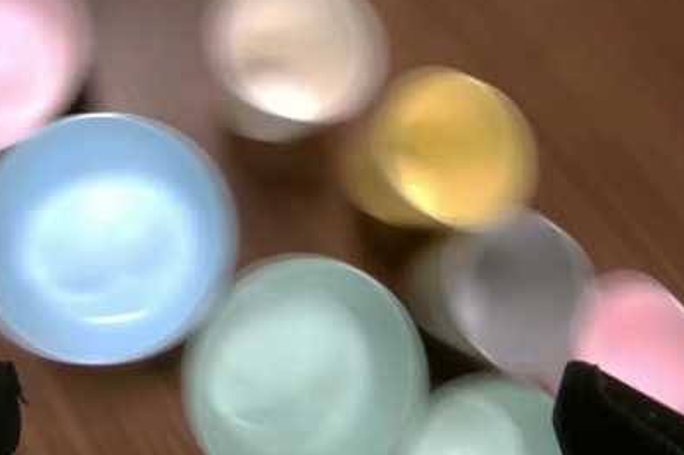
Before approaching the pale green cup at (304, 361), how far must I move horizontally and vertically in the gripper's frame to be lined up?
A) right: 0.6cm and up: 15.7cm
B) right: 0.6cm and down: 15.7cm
B
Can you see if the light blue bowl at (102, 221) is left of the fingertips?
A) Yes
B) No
A
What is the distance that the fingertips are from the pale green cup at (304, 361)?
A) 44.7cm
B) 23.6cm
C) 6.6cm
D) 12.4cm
B
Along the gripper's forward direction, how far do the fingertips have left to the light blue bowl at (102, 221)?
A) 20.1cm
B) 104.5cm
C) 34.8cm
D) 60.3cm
A
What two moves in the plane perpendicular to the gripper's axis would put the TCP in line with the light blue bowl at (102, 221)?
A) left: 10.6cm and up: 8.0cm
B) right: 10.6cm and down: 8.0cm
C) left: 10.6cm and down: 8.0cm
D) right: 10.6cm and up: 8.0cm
C
